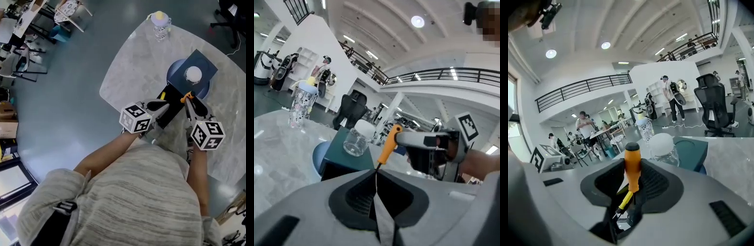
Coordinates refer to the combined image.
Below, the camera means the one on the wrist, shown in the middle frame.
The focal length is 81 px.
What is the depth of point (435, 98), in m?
2.050
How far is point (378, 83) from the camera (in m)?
5.414
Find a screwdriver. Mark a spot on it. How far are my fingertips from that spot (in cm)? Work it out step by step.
Where the fingertips would meet: at (381, 166), depth ≈ 11.0 cm
Screwdriver: at (389, 145), depth ≈ 16.0 cm
Ahead = object depth − fingertip depth = 16.0 − 11.0 = 5.0 cm
Right of the fingertips ≈ 2.0 cm
Down from the fingertips ≈ -1.9 cm
Distance = √(ahead² + right² + down²) = √(5.0² + 2.0² + (-1.9)²) = 5.7 cm
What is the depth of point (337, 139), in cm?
26.7
